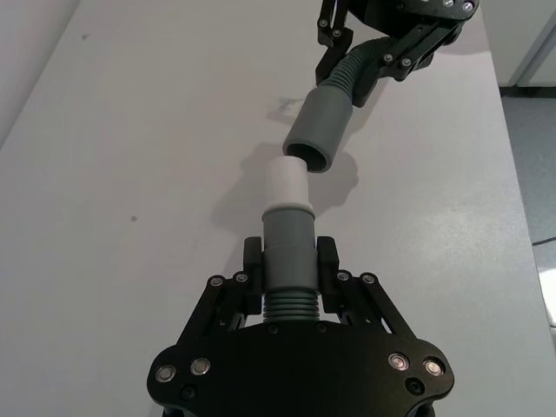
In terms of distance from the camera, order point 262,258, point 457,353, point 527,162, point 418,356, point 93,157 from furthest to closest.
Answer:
point 527,162
point 93,157
point 457,353
point 262,258
point 418,356

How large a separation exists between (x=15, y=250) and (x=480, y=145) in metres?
0.378

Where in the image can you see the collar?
(314,134)

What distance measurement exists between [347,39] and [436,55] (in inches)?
7.07

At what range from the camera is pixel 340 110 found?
18.1cm

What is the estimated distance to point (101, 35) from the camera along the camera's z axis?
14.51 inches

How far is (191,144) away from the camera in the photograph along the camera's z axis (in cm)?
30.6

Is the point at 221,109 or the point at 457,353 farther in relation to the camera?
the point at 221,109

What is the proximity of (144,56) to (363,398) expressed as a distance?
14.72 inches

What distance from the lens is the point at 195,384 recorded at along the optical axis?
9.1 centimetres

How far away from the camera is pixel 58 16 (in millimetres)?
373

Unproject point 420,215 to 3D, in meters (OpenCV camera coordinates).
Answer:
(0.108, 0.005, 0.258)

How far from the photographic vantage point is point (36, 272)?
0.814 feet

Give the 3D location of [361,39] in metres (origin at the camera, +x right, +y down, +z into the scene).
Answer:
(0.086, -0.173, 0.345)

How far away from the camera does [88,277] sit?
0.813 feet

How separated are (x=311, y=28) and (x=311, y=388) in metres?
0.358

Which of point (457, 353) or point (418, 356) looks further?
point (457, 353)

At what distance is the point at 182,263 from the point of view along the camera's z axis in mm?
254
